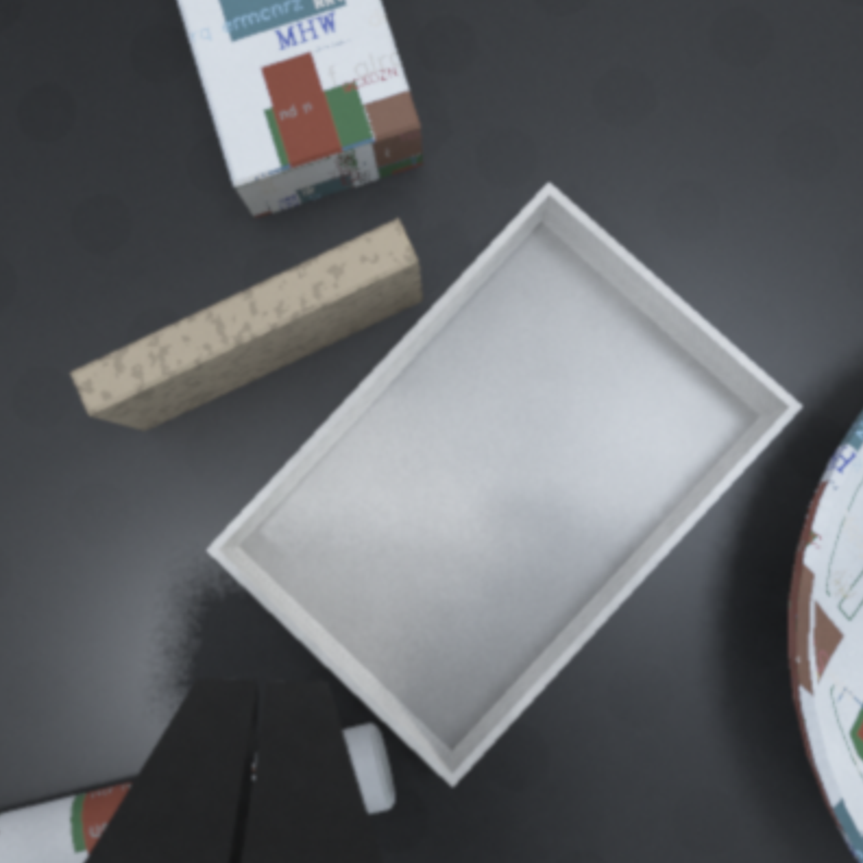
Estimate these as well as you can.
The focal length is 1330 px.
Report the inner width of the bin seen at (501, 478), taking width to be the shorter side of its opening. 6.0 centimeters
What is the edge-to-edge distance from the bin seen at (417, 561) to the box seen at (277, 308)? 0.5 centimeters
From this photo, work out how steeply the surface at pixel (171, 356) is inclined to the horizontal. 1 degree
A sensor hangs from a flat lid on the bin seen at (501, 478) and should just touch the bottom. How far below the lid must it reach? 2.4 centimeters
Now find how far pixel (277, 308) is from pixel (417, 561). 6.7 centimeters
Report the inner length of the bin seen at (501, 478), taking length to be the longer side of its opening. 9.2 centimeters
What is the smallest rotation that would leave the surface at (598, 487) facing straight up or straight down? 0 degrees
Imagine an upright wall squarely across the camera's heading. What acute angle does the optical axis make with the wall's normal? 86 degrees
